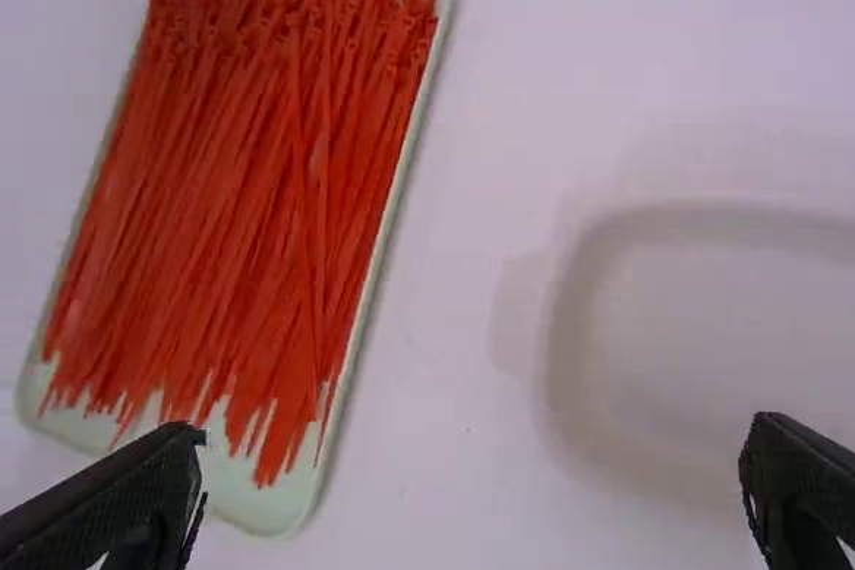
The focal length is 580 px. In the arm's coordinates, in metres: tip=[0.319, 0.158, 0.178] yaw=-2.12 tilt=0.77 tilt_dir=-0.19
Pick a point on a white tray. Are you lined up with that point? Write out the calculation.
White tray: at (586, 324)
Spot straight below the gripper: (613, 410)
Gap right in the image ~ -0.011 m
Gap up in the image ~ 0.044 m
Image right, in the arm's axes = (cos(yaw), sin(yaw)) = (cos(-2.12), sin(-2.12)) = (-0.522, -0.853)
Image up, in the arm's axes = (-sin(yaw), cos(yaw)) = (0.853, -0.522)
Move = gap right * image right + gap up * image up = -0.011 * (-0.522, -0.853) + 0.044 * (0.853, -0.522) = (0.043, -0.014) m
Goal = tip + move = (0.319, 0.158) + (0.043, -0.014) = (0.362, 0.144) m
Distance to move = sqrt(0.043**2 + (-0.014)**2) = 0.045 m
Lined up (within 0.02 m)? 0.045 >= 0.02, so no
